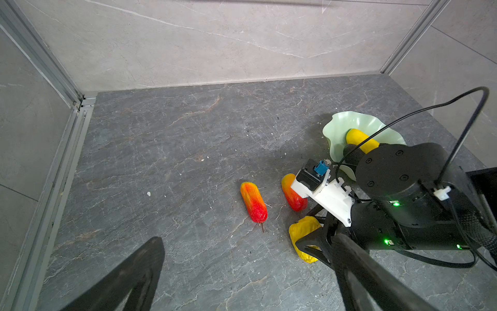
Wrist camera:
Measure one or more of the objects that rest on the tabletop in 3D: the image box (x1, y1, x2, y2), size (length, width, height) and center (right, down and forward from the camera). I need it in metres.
1. red and yellow fruit: [240, 182, 268, 224]; [0.079, 0.034, 0.033]; [0.009, 0.093, 0.369] m

